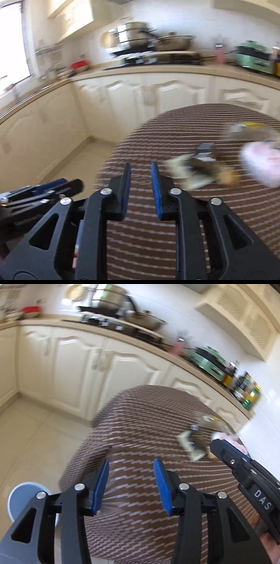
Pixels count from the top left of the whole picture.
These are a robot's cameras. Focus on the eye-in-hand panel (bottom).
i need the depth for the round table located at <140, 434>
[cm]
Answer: 22.5 cm
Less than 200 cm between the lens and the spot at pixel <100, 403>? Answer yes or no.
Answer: yes
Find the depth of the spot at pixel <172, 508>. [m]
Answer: 0.063 m
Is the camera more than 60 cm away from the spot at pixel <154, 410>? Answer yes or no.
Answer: no
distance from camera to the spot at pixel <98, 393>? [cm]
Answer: 86.8 cm
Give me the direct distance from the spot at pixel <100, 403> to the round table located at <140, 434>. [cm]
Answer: 76.9 cm
